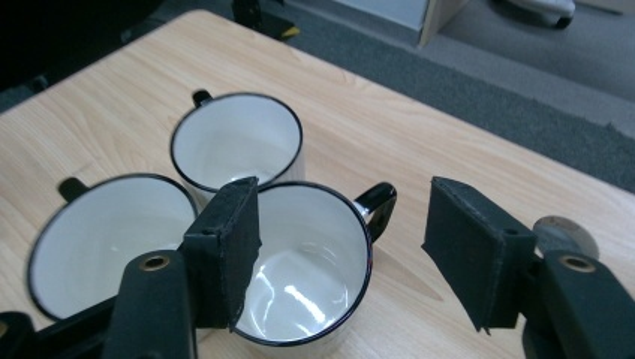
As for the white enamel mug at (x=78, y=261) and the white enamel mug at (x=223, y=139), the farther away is the white enamel mug at (x=223, y=139).
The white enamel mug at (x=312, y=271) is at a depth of 255 millimetres.
